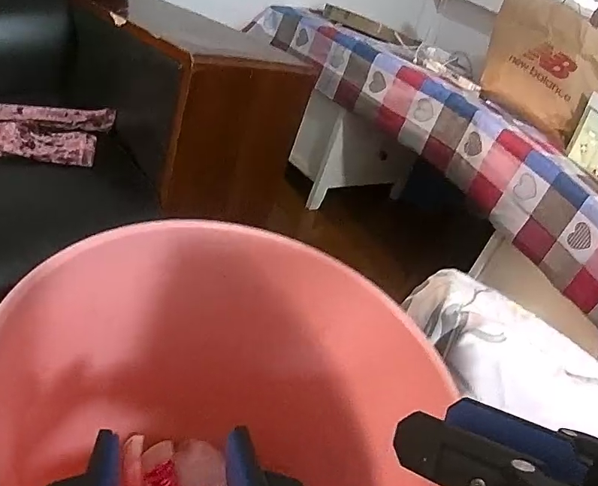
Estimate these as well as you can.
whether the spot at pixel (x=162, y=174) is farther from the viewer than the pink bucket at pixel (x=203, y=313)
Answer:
Yes.
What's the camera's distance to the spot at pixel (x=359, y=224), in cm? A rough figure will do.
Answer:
145 cm.
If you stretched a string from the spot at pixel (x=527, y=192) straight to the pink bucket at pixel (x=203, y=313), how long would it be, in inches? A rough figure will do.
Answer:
33 in.
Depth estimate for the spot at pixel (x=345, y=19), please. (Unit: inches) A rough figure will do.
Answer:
54 in.
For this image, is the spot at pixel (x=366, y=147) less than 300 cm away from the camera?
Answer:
Yes.
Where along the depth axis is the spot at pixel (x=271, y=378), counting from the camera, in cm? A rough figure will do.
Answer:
31 cm.
